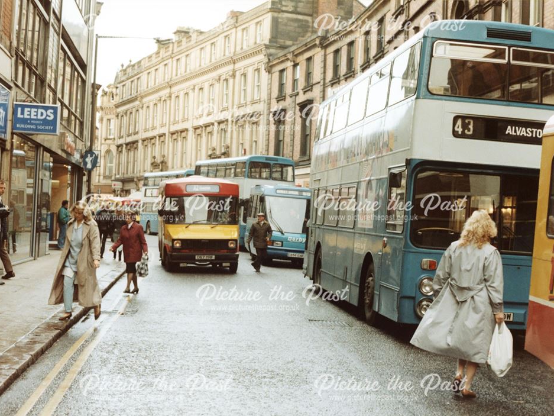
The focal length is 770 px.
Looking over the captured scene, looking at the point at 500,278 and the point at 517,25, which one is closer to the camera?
the point at 500,278

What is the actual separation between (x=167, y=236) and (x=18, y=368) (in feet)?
49.7

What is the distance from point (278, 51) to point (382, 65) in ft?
152

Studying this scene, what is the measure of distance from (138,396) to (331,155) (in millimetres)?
9536

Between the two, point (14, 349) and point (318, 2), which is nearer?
point (14, 349)

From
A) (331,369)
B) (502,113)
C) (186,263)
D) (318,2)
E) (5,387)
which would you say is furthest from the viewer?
(318,2)

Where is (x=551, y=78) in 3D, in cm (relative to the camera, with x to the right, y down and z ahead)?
(366, -172, 1032)

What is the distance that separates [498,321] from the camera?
7.35 metres

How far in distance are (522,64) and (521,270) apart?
8.94 feet

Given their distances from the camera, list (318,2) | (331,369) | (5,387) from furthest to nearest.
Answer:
(318,2), (331,369), (5,387)

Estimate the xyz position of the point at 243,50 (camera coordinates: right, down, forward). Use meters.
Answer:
(-2.64, -12.59, 61.77)

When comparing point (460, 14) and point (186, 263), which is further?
point (460, 14)

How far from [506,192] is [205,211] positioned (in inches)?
539

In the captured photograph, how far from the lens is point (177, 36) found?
7821 cm

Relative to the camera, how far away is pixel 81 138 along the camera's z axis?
32934 mm

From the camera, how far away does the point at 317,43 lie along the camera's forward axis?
156ft

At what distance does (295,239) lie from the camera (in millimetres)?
27362

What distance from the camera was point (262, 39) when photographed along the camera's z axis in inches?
2351

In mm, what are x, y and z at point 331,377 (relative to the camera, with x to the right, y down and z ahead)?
(562, 1746, 7999)

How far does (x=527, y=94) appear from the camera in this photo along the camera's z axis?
10225 mm

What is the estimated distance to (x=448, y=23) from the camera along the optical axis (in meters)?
10.3

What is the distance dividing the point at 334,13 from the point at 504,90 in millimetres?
48574

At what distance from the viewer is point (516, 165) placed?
10.0 meters
